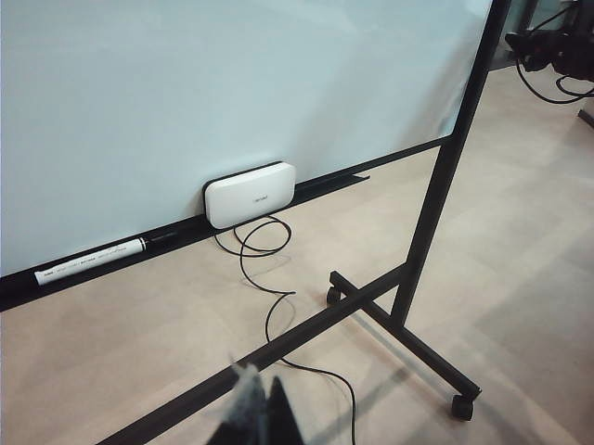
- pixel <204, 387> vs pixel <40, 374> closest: Pixel <204, 387>
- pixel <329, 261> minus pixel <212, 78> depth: 1076 mm
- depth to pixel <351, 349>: 1222 mm
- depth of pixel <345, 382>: 1129 mm
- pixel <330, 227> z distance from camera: 1702 mm
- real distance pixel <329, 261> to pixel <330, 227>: 220 mm
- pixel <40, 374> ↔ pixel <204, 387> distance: 613 mm
